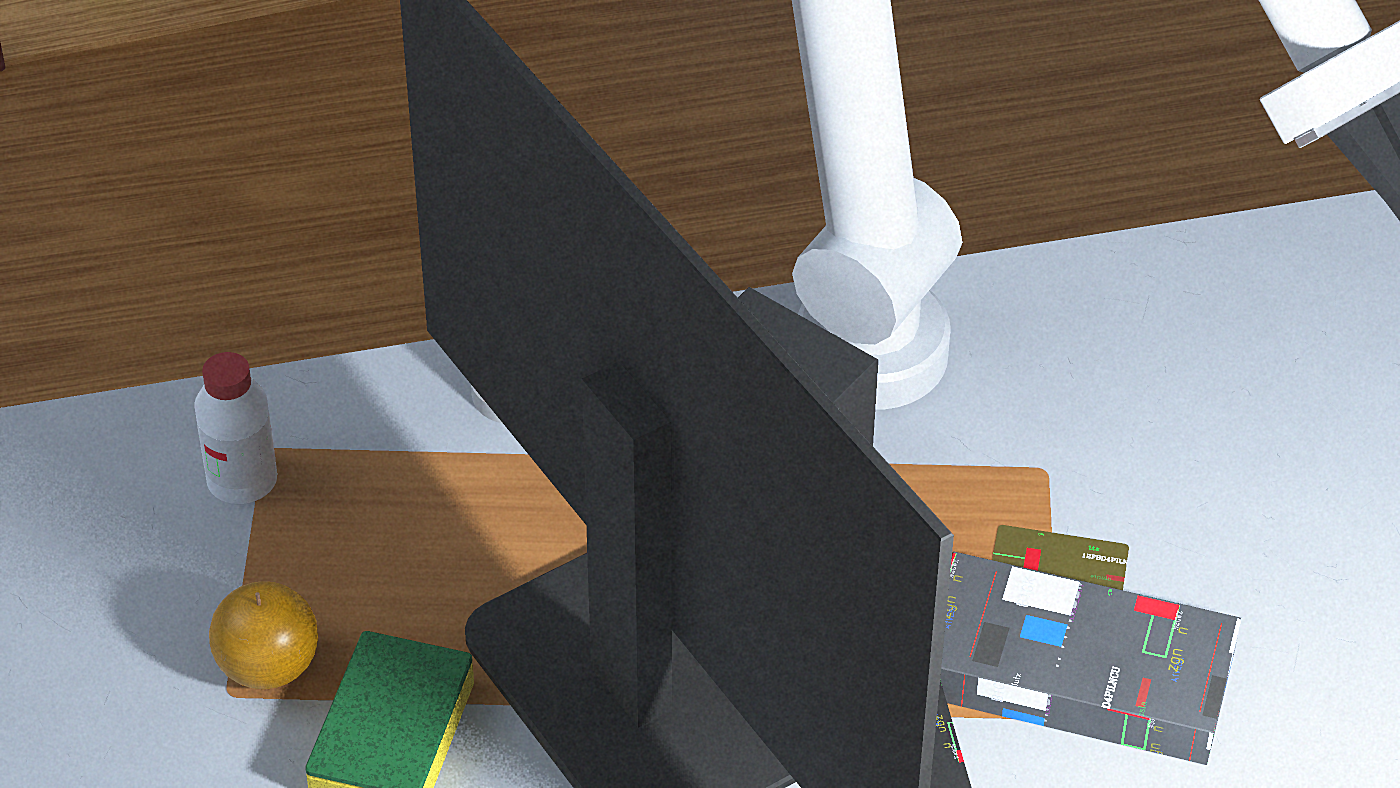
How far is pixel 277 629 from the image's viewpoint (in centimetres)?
206.9

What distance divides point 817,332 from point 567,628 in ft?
0.84

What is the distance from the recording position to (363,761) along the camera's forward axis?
2.04m

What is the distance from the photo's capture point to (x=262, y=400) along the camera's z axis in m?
2.17

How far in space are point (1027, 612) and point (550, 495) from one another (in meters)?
0.33

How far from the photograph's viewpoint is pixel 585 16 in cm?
372.2

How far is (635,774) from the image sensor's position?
2.06 meters

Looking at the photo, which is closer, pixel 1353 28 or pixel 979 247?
pixel 1353 28

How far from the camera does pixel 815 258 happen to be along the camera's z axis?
7.207 ft

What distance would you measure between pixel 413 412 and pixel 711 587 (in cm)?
39.2

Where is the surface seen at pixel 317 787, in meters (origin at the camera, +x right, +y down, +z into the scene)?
(-0.232, 0.239, 2.042)

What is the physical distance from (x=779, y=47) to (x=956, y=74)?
7.75 inches

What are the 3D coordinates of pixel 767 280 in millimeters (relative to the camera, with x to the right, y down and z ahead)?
(69, -117, 3451)

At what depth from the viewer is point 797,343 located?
218.9 centimetres

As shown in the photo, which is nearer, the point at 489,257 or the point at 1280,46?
the point at 489,257

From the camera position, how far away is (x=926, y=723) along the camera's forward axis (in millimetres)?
1760

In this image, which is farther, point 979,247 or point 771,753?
point 979,247

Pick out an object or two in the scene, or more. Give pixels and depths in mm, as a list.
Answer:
- box (1085, 657): 2085 mm
